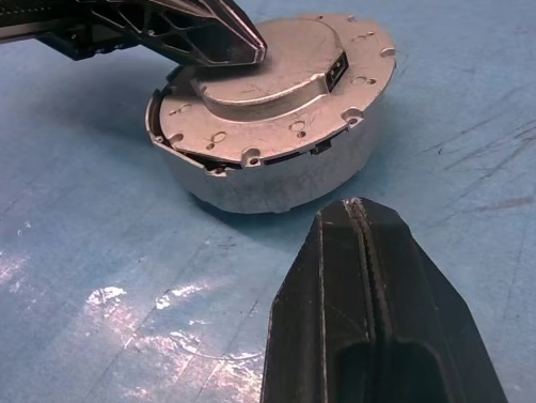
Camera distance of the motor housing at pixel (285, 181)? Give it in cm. Around 14.3 cm.
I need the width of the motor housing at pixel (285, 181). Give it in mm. Around 52 mm.
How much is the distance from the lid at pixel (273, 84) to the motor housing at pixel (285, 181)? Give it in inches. Around 1.3 in.
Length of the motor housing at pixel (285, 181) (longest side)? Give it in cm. Around 9.6 cm.
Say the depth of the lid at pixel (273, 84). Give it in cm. Around 14.6 cm.
